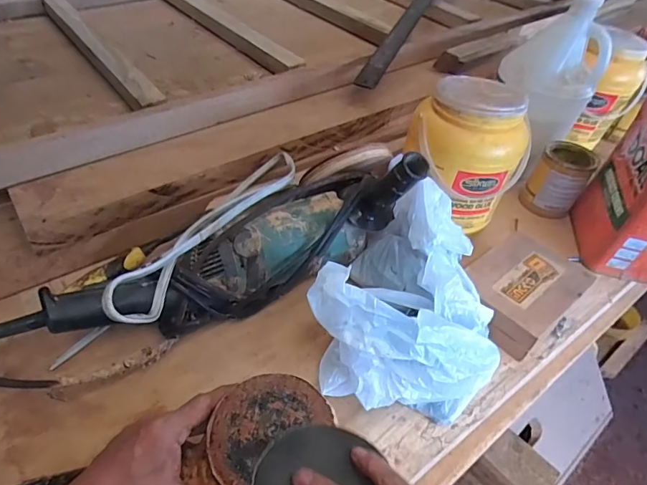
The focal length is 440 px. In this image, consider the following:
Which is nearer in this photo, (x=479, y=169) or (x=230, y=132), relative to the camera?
(x=479, y=169)

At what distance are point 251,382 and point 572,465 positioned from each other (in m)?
1.399

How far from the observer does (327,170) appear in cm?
60.5

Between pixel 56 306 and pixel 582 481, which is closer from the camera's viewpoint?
pixel 56 306

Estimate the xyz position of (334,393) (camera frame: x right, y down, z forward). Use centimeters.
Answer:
(1.1, 16.9, 49.7)

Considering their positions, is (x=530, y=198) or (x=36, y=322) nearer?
(x=36, y=322)

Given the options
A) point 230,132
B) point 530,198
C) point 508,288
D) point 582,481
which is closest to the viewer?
point 508,288

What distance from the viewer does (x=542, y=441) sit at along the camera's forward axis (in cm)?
133.6

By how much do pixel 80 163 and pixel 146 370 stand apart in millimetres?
318

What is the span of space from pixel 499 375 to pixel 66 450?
500mm

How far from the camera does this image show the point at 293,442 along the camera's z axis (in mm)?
366

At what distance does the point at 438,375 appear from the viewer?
455 mm

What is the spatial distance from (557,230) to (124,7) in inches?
40.39

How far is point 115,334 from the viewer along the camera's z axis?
1.718ft

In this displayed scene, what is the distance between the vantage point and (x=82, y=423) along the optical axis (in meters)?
0.454

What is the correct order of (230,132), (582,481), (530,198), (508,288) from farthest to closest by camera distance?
(582,481), (530,198), (230,132), (508,288)

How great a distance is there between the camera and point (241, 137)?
2.243 feet

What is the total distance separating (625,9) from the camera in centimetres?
132.8

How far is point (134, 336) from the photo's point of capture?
0.530 metres

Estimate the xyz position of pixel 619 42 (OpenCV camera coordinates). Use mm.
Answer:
(495, -336, 794)

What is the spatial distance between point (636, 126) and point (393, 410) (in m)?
0.549

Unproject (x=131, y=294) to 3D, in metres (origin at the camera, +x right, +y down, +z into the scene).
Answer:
(-0.210, 0.056, 0.467)

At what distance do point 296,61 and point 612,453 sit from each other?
151.2 cm
